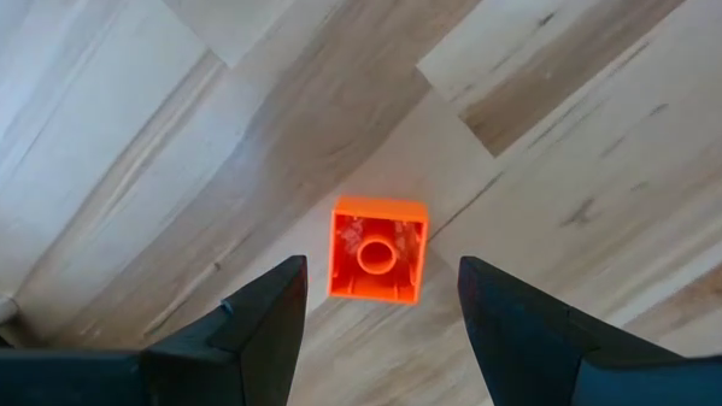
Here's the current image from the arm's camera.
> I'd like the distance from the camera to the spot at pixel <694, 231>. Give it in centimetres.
roughly 14.5 centimetres
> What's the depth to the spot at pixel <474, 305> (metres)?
roughly 0.096 metres
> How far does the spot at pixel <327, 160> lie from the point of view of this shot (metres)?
roughly 0.147 metres
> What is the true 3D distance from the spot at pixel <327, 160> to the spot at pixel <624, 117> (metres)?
roughly 0.106 metres
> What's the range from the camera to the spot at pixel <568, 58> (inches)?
roughly 5.2 inches
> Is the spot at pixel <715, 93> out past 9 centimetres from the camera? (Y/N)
Y
